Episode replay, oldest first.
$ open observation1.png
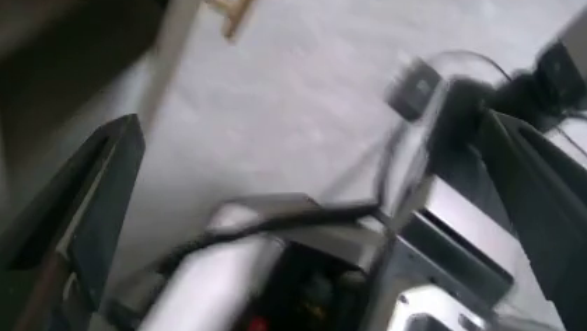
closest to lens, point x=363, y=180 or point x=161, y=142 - point x=161, y=142
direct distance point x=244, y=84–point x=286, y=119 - 0.12 m
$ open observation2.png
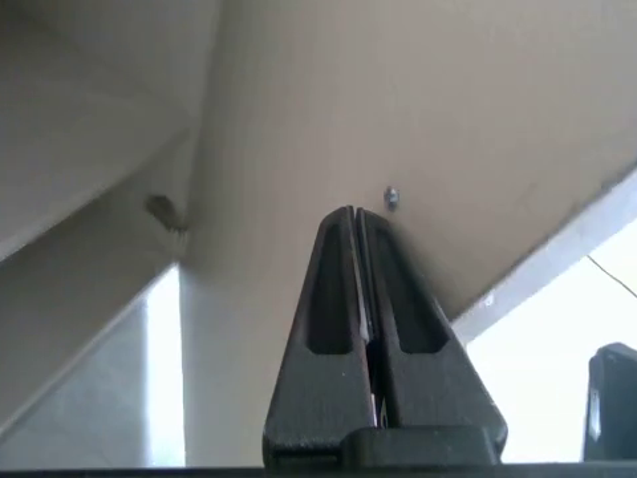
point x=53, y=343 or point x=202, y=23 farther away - point x=53, y=343
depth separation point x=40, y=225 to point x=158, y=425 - 0.31 m
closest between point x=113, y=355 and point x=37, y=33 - point x=37, y=33
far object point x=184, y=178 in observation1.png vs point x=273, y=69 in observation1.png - point x=273, y=69 in observation1.png
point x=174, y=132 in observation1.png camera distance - 0.86 m
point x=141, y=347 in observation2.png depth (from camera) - 0.70 m
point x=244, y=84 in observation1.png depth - 1.00 m
